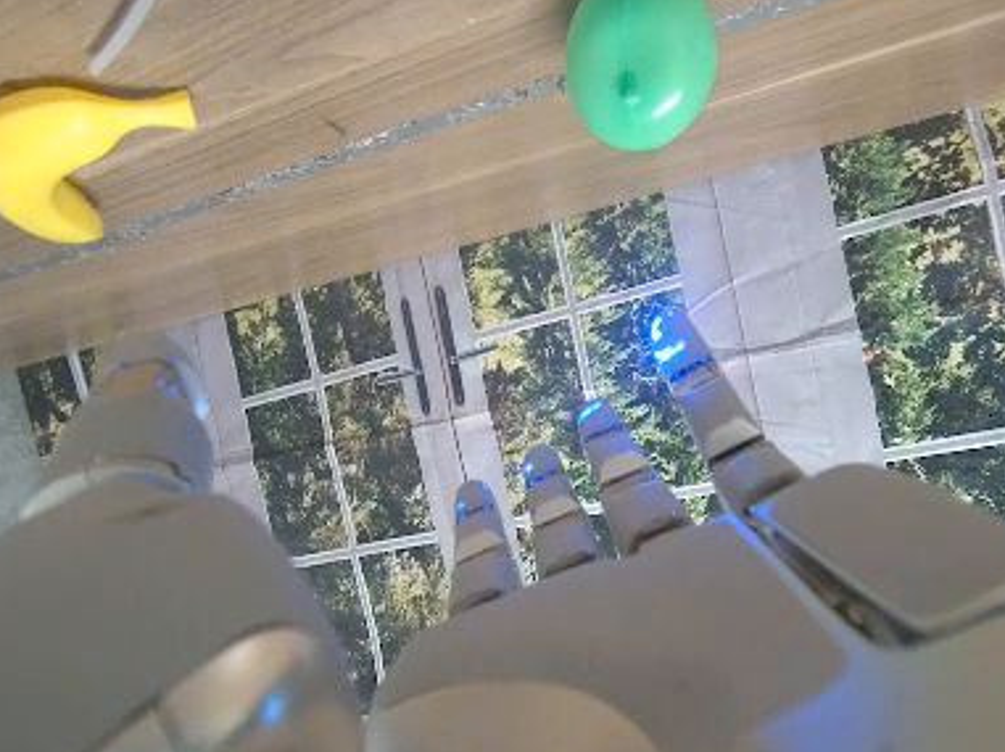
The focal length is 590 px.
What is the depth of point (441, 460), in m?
0.677
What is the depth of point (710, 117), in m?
0.442
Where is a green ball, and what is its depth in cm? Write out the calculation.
Position in the image: (639, 30)
Edges: (568, 54), (716, 54)
Span in the image = 716 - 568 = 148 px
Real span ≈ 6.5 cm
Distance from the camera = focal length × real span / span in the image = 590 × 6.5 / 148 = 25.9 cm
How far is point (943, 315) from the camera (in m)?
0.531
